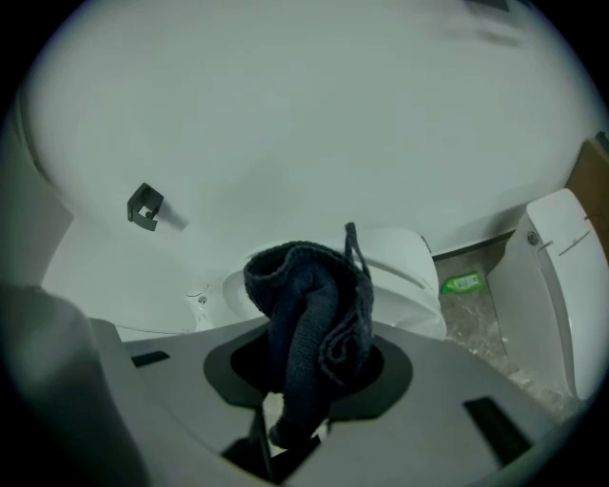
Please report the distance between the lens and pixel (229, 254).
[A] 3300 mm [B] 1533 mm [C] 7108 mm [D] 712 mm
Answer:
[D] 712 mm
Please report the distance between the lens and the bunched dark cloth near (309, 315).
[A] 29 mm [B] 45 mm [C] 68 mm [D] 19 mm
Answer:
[C] 68 mm
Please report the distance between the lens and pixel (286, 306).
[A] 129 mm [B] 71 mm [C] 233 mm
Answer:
[B] 71 mm
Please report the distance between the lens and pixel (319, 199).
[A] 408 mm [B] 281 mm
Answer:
[A] 408 mm
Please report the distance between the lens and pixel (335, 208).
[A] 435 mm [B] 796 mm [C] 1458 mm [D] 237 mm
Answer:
[A] 435 mm
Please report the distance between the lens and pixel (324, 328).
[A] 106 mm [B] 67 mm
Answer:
[B] 67 mm
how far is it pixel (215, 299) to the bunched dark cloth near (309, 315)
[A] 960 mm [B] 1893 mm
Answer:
[A] 960 mm
